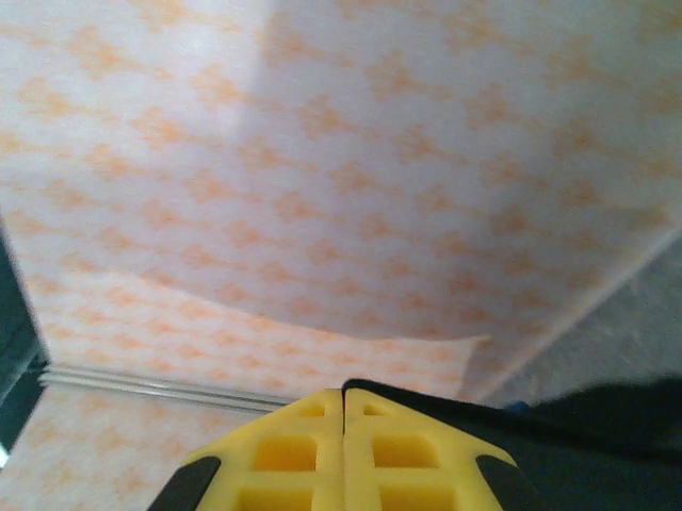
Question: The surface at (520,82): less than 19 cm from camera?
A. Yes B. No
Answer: B

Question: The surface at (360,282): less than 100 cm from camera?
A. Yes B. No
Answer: A

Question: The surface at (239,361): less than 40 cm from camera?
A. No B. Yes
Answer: A

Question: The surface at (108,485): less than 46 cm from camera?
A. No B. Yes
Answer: A

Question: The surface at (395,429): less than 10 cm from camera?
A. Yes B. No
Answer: A

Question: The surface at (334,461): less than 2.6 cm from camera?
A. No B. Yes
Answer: A

